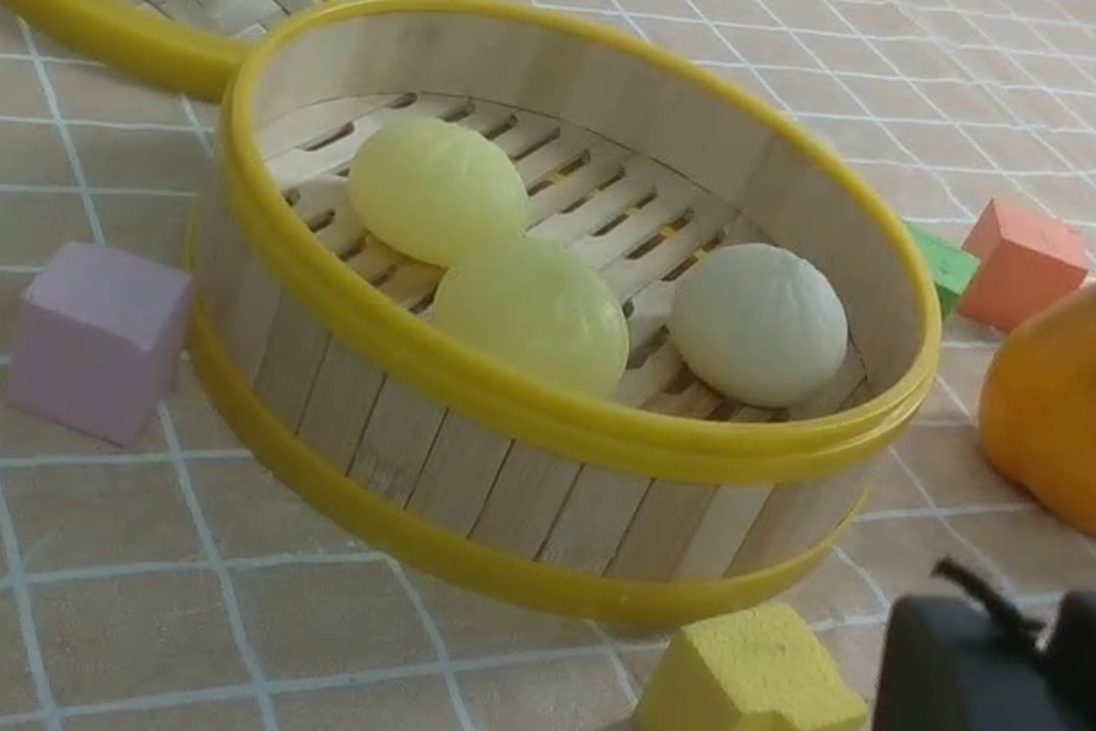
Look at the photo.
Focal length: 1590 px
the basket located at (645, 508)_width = 19.3 centimetres
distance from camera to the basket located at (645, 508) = 39.2 centimetres
